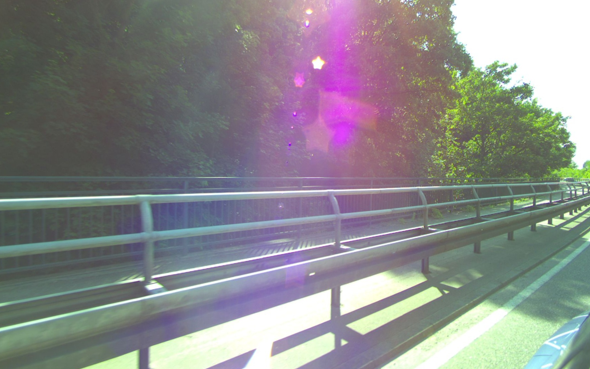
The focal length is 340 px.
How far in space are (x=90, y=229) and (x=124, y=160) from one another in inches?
142

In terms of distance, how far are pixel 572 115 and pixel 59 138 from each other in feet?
127

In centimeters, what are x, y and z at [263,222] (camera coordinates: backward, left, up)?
(-1322, 124, -143)

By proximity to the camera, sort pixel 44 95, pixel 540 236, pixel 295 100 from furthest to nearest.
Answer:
pixel 295 100, pixel 540 236, pixel 44 95

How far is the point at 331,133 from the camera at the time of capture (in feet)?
50.7

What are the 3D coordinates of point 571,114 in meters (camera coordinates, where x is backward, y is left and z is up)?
(-31.07, -24.63, 6.03)

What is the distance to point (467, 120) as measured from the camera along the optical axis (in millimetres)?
29680

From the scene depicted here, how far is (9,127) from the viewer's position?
634cm

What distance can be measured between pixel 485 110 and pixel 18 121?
99.1 ft

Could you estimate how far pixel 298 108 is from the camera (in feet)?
50.0

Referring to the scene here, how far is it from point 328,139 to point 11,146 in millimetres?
11181

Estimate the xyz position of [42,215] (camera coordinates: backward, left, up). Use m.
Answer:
(-6.44, 4.91, -0.57)

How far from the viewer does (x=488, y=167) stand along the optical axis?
86.3 ft

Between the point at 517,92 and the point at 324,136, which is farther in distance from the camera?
the point at 517,92

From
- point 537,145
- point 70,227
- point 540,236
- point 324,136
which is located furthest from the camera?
point 537,145

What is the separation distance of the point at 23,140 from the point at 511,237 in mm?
10263

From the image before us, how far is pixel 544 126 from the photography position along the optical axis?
30.2 meters

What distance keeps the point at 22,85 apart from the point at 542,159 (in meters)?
29.3

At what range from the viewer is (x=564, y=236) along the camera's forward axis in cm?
801

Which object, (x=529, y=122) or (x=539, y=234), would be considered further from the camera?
(x=529, y=122)

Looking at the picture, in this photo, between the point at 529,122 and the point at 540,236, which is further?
the point at 529,122

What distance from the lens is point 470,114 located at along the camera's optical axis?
1116 inches

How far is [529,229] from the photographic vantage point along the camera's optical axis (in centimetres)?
895
